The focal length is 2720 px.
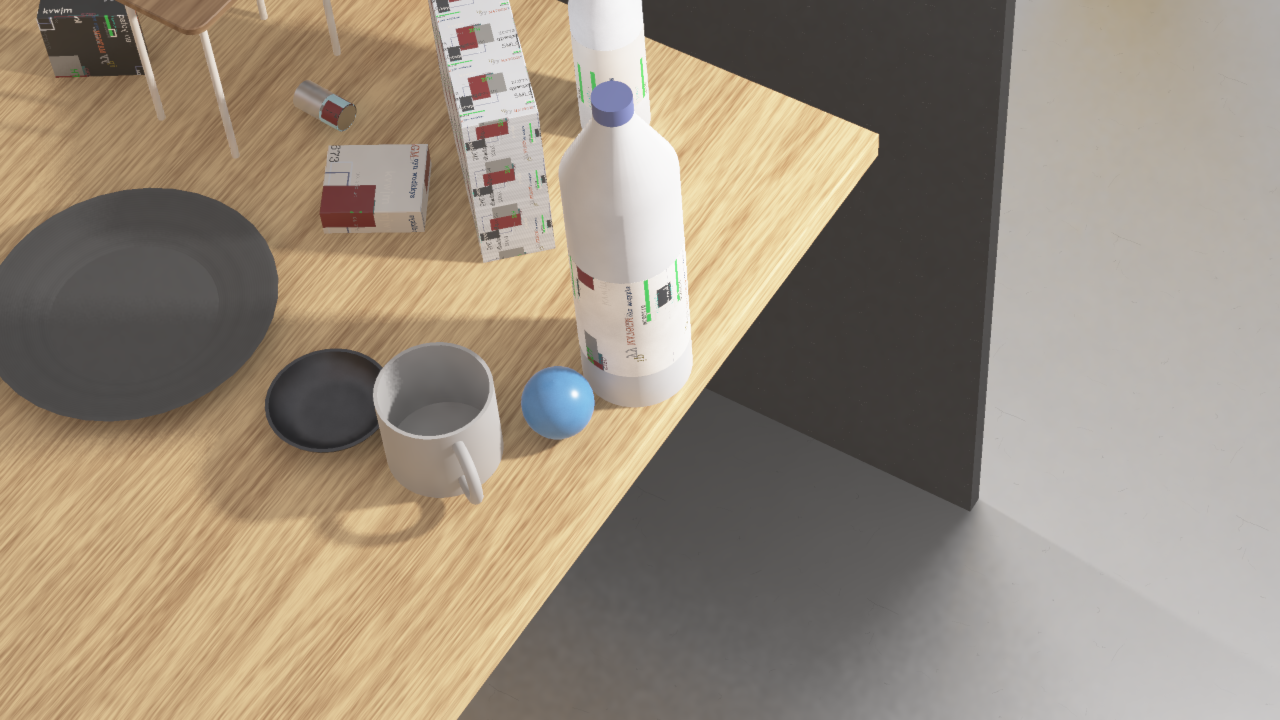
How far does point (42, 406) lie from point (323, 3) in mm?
439

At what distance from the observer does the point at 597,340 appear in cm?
207.8

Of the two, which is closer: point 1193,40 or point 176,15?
point 176,15

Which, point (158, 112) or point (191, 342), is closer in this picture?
point (191, 342)

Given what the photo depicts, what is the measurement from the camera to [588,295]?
2038mm

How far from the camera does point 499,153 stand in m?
2.13

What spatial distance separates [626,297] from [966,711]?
1046 mm

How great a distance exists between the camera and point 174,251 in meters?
2.25

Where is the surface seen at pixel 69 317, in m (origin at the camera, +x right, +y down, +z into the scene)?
(-0.465, -0.035, 2.215)

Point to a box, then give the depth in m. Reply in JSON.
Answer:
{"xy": [494, 125], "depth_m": 2.104}

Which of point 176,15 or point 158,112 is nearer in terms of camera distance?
point 176,15

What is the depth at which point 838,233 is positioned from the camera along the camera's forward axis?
9.236 feet

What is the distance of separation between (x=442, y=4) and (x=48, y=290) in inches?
15.83

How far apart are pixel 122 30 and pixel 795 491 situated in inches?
42.16

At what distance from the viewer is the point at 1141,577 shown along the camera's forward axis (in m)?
3.00

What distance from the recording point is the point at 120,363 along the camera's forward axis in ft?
7.16

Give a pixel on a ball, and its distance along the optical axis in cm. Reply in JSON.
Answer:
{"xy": [557, 402], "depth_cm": 207.6}

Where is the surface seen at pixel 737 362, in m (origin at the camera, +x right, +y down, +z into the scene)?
(0.112, 0.003, 3.108)

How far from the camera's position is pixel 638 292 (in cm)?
201.9
